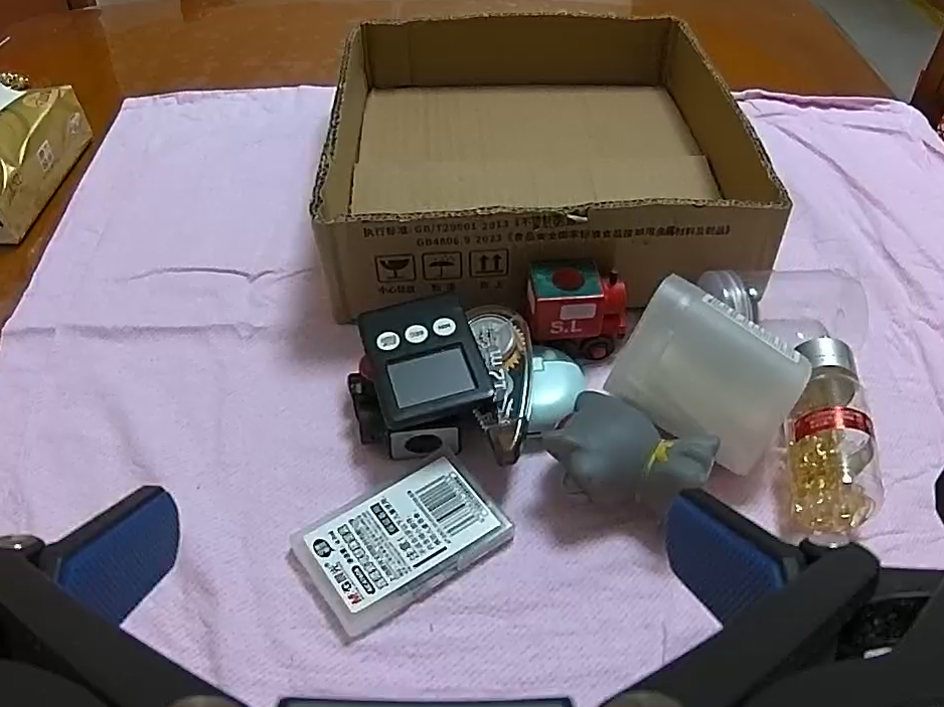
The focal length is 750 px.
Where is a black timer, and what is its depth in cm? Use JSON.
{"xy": [429, 371], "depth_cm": 34.9}
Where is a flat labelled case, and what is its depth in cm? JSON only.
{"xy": [404, 547], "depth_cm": 32.0}
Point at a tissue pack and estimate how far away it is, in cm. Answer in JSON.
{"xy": [6, 165], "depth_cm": 47.4}
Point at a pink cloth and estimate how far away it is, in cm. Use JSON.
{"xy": [192, 266], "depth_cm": 46.3}
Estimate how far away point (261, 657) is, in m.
0.295
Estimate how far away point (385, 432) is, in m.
0.352
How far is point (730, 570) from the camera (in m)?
0.112
